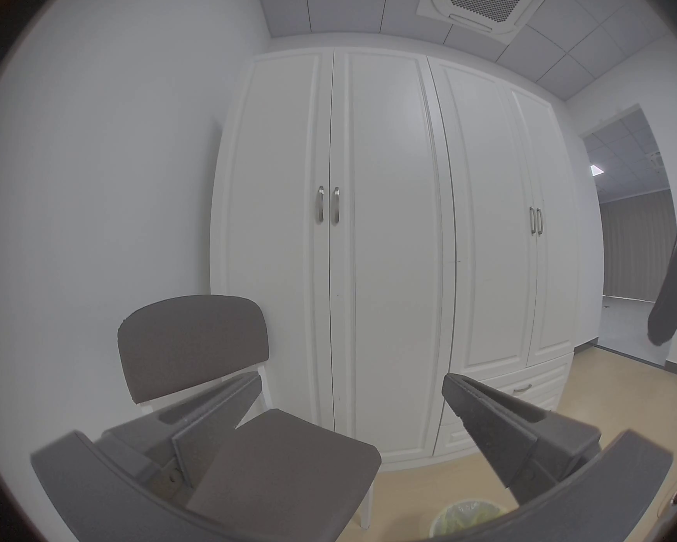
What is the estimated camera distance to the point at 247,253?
1.955ft

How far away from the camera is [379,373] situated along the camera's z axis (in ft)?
1.940

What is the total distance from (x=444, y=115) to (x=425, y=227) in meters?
0.451

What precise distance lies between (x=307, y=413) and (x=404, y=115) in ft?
3.547

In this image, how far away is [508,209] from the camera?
0.570 meters

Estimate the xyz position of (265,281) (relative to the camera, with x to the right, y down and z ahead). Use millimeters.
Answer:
(-222, 31, 595)

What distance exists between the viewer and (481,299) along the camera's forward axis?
57.9 cm

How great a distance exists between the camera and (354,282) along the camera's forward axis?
588 millimetres

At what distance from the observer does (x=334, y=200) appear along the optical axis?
58.0 cm

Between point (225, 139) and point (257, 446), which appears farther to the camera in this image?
point (225, 139)

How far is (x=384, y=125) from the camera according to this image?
57.6 centimetres

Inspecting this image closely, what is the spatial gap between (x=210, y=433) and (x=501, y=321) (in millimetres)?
831

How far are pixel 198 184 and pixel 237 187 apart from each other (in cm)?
38.2

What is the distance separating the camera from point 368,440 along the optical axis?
596 millimetres

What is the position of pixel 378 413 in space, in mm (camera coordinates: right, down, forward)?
(134, 495, 595)

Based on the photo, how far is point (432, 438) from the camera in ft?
1.941

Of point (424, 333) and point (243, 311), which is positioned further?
point (424, 333)

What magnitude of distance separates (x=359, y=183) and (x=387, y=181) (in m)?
0.088

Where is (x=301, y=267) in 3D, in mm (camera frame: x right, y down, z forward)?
(-110, -12, 592)

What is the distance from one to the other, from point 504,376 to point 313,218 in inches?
36.13
